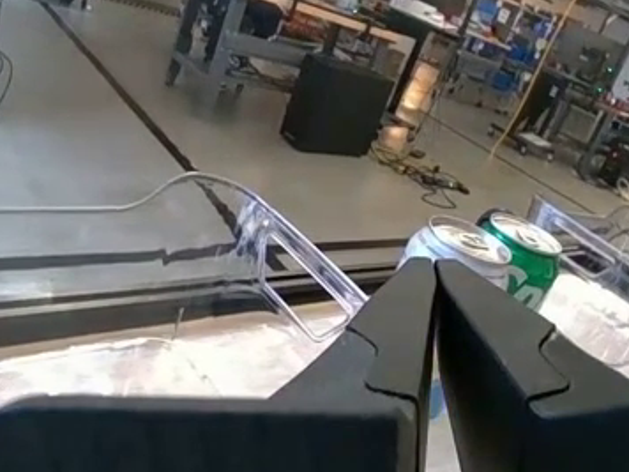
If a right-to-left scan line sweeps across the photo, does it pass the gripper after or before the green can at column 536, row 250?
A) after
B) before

A)

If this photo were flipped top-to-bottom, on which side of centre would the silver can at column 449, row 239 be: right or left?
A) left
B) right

B)

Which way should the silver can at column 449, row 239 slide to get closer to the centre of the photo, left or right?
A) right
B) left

B)

